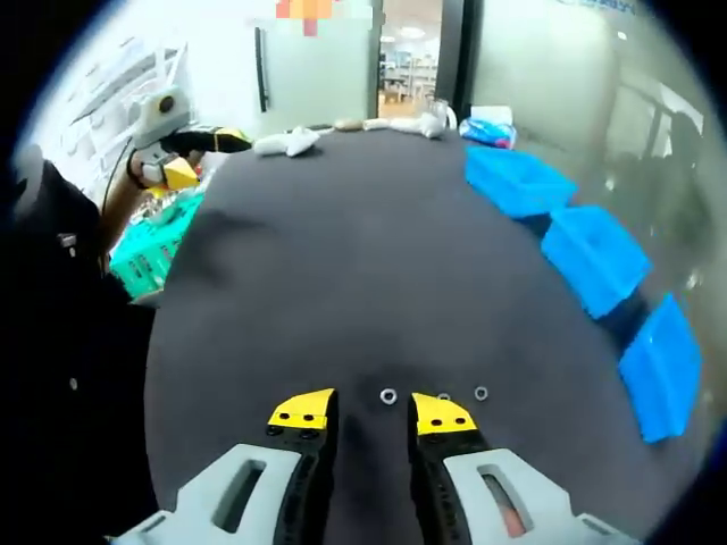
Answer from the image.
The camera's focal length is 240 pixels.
pixel (527, 292) observed depth	19 centimetres
nearer of pixel (282, 99) and pixel (554, 357)	pixel (554, 357)
camera proximity pixel (449, 137) vs pixel (336, 273)	pixel (336, 273)
